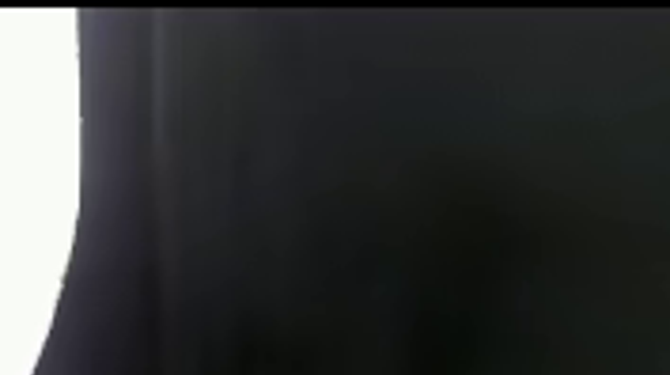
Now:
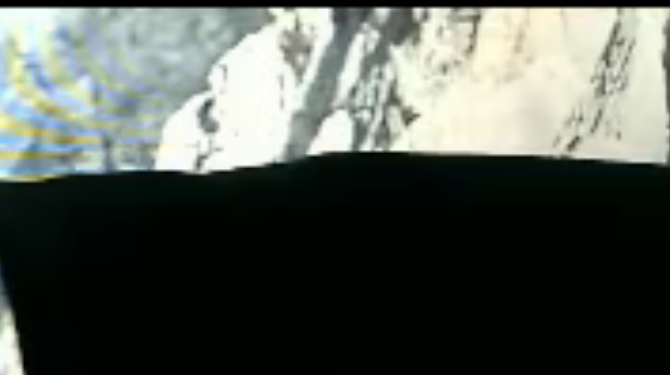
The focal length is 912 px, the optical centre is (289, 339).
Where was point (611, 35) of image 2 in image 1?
out of view
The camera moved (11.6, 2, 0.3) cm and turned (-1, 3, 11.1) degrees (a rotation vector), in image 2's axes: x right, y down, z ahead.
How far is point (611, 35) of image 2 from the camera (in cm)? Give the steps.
In image 1: out of view, so can't triangulate
Depth ~ 29.4 cm
